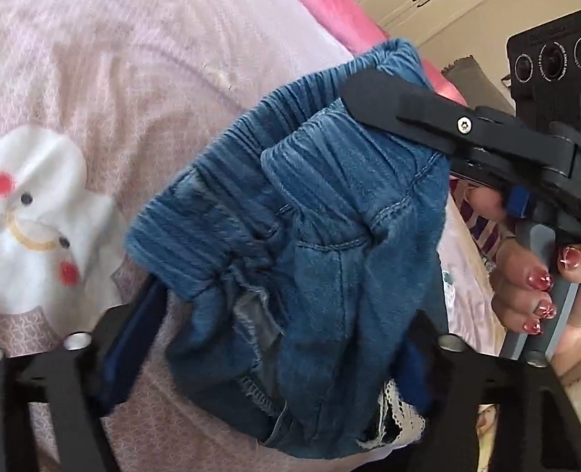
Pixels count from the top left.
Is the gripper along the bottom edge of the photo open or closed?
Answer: Open, with its jaws apart
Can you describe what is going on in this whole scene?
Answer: A bunched-up blue denim garment with a gathered waistband is in the middle of the view, above a pale pink bedsheet printed with a smiling white cloud. A hand with red nail polish holds a black gripper device at the right, with its arm reaching over the garment. The jaws of the camera's own gripper show at the bottom, and cream-coloured furniture is in the background.
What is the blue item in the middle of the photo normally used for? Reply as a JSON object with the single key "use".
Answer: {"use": "wearing as clothing"}
Report the depth value at the bed near (x=53, y=46).
Answer: approx. 115 mm
